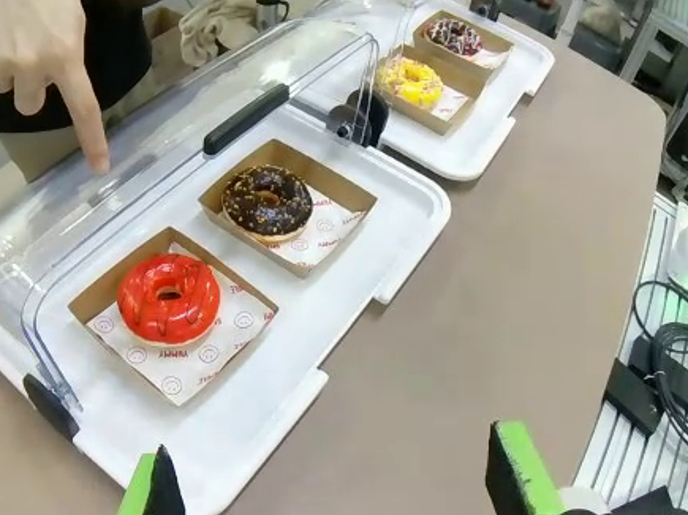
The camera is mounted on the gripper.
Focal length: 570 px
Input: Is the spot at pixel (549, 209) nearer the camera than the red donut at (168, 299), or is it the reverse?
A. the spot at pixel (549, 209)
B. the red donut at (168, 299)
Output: B
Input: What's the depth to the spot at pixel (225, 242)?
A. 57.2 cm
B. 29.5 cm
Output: A
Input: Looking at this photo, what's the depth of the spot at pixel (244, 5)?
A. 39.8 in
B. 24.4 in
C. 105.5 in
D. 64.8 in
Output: D
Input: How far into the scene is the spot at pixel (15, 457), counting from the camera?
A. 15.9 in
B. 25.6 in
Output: A
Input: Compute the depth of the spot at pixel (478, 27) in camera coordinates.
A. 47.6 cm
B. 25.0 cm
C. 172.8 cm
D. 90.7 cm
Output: D
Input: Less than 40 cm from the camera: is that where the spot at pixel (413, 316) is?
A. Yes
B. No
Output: B
